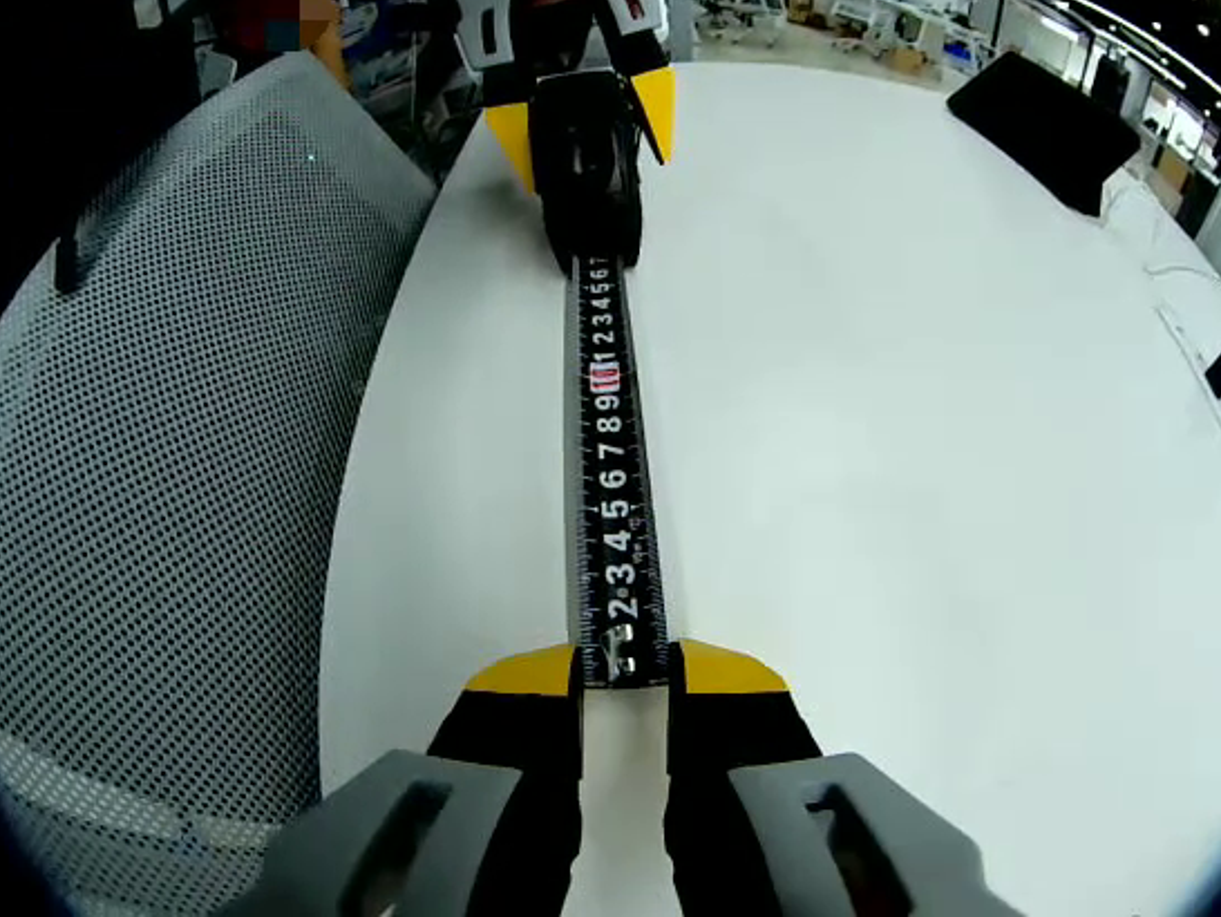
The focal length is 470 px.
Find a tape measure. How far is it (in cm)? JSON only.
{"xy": [618, 569], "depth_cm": 12.5}
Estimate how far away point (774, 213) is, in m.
0.24
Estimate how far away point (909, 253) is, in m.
0.22
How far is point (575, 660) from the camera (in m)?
0.10
